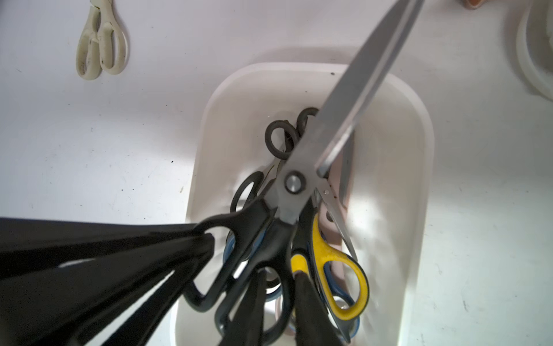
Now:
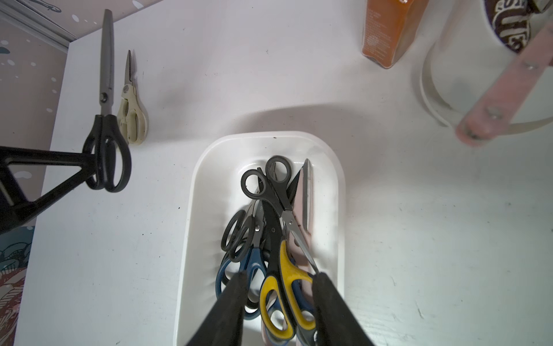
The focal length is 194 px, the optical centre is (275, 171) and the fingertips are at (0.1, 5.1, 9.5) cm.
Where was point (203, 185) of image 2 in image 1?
[216, 130]
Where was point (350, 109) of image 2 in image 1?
[415, 58]
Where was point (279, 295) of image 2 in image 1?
[309, 277]
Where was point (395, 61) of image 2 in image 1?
[484, 1]
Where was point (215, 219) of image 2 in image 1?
[225, 178]
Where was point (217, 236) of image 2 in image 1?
[226, 200]
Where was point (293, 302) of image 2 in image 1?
[325, 285]
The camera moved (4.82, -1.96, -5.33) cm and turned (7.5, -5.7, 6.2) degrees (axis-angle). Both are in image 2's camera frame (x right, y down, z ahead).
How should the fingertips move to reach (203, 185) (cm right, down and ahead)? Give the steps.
Match in image 1: (216, 130)
Lens distortion: small
With the camera's turn undone = (216, 130) rotated by (-7.5, 5.7, -6.2) degrees = (235, 162)
Parallax in x = 235 - 203 = 32 px
Pixels from centre = 235 - 275 = -40 px
Depth = (focal length × move right - pixels from centre × move ahead) / parallax = (194 × 4.82 - (-40) × (-5.33)) / 32 = (935.08 - 213.2) / 32 = 721.88 / 32 = 22.6 cm
Right of the camera = (x - centre x) × depth / focal length = (203 - 275) × 22.6 / 194 = -8.4 cm
Down from the camera = (y - centre y) × depth / focal length = (185 - 171) × 22.6 / 194 = 1.6 cm
From the fingertips = (right, down, depth) - fingertips = (-8.4, 1.6, 22.6) - (0.1, 5.1, 9.5) = (-8.5, -3.5, 13.1) cm
Between the fingers? no
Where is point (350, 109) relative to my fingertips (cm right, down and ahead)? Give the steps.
Match in image 1: (415, 58)
Lens distortion: small
With the camera's turn undone = (415, 58) rotated by (-7.5, 5.7, -6.2) degrees = (423, 68)
Parallax in x = 423 - 350 = 73 px
Pixels from centre = 423 - 275 = 148 px
Depth = (focal length × move right - pixels from centre × move ahead) / parallax = (194 × 4.82 - 148 × (-5.33)) / 73 = (935.08 - (-788.84)) / 73 = 1723.92 / 73 = 23.6 cm
Right of the camera ≈ 9.2 cm
Down from the camera ≈ -7.1 cm
From the fingertips = (right, down, depth) - fingertips = (9.2, -7.1, 23.6) - (0.1, 5.1, 9.5) = (9.1, -12.2, 14.1) cm
Between the fingers? no
